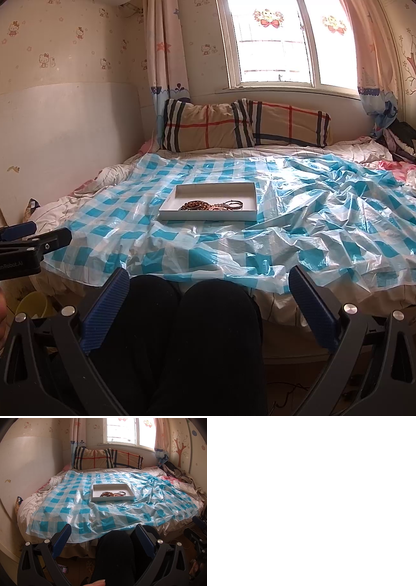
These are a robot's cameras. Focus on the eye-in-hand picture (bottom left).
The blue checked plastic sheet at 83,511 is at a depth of 16.7 in.
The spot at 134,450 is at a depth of 46.2 in.
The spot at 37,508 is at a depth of 15.9 in.
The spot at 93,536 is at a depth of 12.2 in.
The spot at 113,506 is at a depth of 18.8 in.
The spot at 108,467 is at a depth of 46.3 in.
